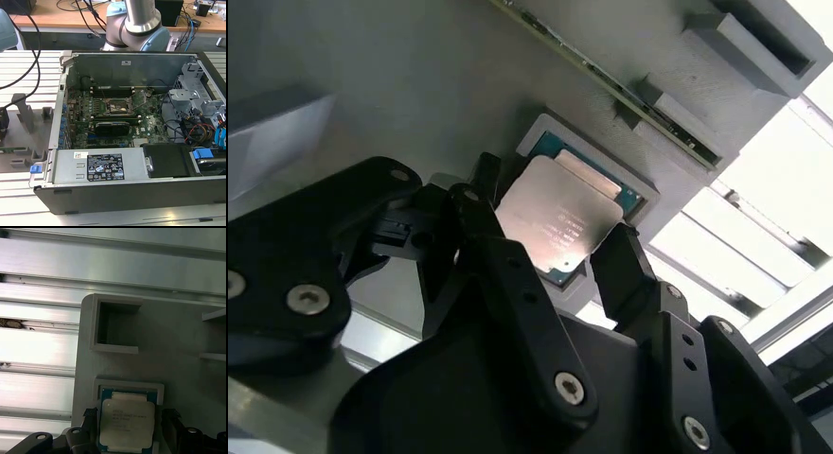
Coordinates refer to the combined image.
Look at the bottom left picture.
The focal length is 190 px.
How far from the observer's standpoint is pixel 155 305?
0.535ft

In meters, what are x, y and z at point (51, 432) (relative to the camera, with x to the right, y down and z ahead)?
(-0.054, 0.081, 0.164)

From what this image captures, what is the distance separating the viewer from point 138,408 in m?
0.148

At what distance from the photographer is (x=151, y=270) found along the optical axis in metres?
0.170

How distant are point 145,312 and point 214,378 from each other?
0.086 meters

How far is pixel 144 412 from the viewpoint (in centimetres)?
14.8

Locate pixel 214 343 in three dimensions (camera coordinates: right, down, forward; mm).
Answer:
(90, 2, 163)

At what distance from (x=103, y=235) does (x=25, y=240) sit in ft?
0.233

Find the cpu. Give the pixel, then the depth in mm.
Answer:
(126, 420), 148 mm

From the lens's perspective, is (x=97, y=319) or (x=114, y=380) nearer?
(x=97, y=319)

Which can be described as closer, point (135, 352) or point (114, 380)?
point (135, 352)

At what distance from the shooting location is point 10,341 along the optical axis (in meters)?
0.170

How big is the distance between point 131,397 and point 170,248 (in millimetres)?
138

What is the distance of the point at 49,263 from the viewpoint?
17.0cm

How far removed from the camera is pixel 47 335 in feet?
0.556

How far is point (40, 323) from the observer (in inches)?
6.75

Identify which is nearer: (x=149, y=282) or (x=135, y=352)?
(x=135, y=352)
